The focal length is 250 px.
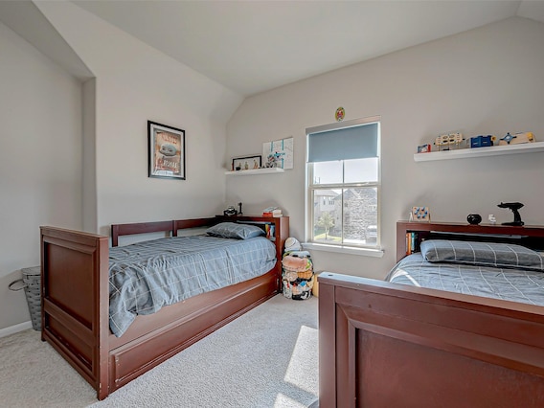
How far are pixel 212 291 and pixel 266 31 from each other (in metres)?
2.51

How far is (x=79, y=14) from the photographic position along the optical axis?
216cm

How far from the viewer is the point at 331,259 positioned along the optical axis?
10.6 ft

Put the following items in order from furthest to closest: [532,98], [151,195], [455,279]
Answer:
[151,195] → [532,98] → [455,279]

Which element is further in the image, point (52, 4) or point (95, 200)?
point (95, 200)

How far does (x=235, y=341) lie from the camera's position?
2112 mm

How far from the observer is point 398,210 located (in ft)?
9.16

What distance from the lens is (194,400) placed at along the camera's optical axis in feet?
4.86

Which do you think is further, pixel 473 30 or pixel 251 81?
pixel 251 81

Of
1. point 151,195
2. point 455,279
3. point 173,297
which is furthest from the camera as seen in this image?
point 151,195

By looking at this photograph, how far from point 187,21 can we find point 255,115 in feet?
5.48

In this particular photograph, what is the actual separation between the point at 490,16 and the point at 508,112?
2.80 feet

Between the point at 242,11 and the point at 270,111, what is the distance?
1578 mm

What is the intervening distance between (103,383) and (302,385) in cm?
120

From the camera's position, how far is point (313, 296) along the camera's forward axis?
3114 millimetres

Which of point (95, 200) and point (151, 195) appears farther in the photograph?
point (151, 195)

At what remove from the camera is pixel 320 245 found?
3261 mm

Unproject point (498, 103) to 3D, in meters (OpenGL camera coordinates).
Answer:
(2.06, 0.91, -2.34)

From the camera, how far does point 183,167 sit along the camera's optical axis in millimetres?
3485

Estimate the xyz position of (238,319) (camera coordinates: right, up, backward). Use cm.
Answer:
(-33, -115, -251)

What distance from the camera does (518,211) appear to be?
2.27m

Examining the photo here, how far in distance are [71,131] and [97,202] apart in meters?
0.81

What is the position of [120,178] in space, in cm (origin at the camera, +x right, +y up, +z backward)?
(-169, 28, -278)
